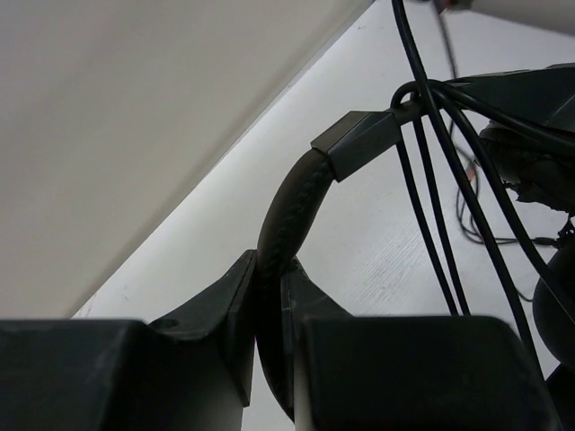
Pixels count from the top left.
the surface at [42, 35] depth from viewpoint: 407 millimetres
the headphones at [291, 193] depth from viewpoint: 115 millimetres
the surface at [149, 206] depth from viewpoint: 653 millimetres
